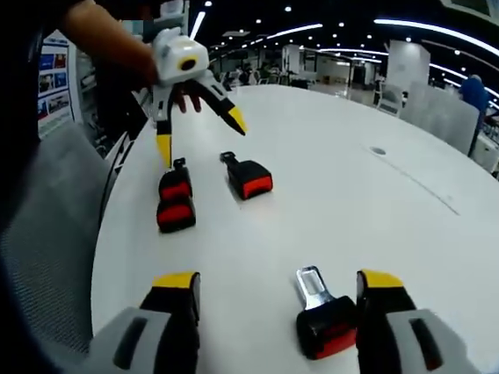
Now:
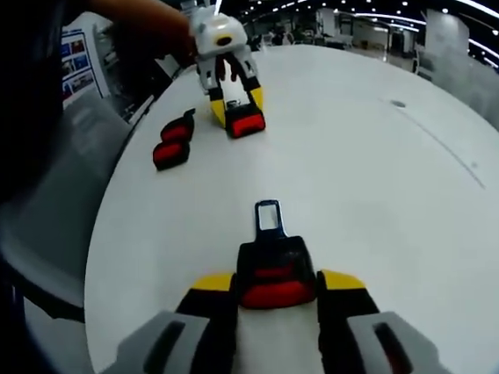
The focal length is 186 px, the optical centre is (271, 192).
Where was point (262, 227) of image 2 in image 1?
[301, 291]
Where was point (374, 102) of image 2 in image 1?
[358, 151]
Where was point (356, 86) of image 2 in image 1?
[337, 134]
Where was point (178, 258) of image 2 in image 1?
[223, 332]
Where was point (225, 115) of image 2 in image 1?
[229, 172]
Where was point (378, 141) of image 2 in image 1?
[371, 195]
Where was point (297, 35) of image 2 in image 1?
[263, 73]
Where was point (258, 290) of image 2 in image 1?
[329, 344]
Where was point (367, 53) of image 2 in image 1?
[330, 90]
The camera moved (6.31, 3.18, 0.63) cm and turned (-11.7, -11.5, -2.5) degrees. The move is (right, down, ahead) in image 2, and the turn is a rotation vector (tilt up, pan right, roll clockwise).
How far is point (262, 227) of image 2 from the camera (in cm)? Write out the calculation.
Match in image 1: (301, 291)
Lens distortion: too large to triangulate
Depth by eye: about 15.2 cm
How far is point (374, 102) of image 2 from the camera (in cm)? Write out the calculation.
Match in image 1: (358, 151)
Lens distortion: too large to triangulate
Depth by eye: about 31.0 cm
